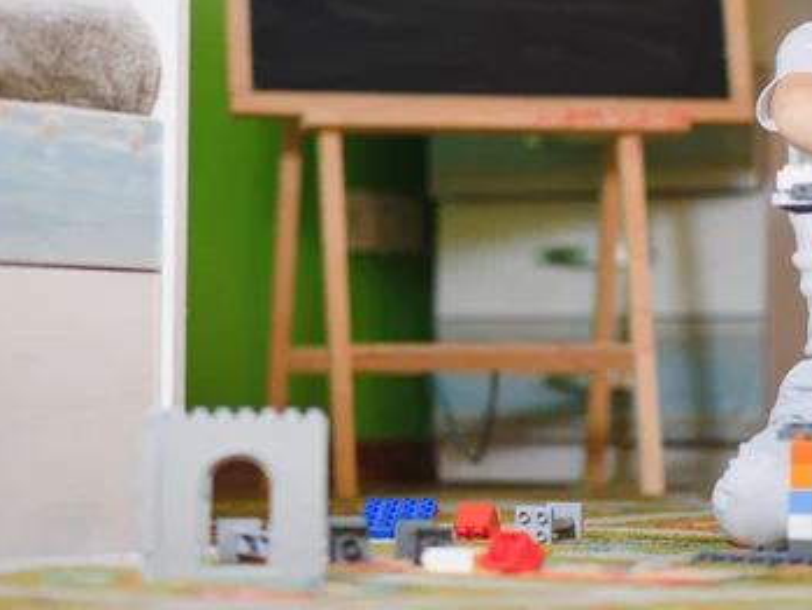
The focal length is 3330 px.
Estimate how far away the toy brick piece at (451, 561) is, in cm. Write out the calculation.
Edges: (420, 558), (475, 561)
Real size ≈ 3.8 cm
Size in the image = √((475 − 420)² + (561 − 558)²) = 55 px
Depth = focal length × real size / size in the image = 3330 × 3.8 / 55 = 230.1 cm
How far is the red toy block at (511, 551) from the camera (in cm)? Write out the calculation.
Edges: (477, 557), (545, 557)
Real size ≈ 4.6 cm
Size in the image = 545 − 477 = 68 px
Depth = focal length × real size / size in the image = 3330 × 4.6 / 68 = 225.3 cm
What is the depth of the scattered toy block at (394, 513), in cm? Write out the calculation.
Edges: (362, 516), (436, 516)
Real size ≈ 5.7 cm
Size in the image = 436 − 362 = 74 px
Depth = focal length × real size / size in the image = 3330 × 5.7 / 74 = 256.5 cm
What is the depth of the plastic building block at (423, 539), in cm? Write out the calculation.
Edges: (394, 541), (453, 541)
Real size ≈ 4.2 cm
Size in the image = 453 − 394 = 59 px
Depth = focal length × real size / size in the image = 3330 × 4.2 / 59 = 237.1 cm
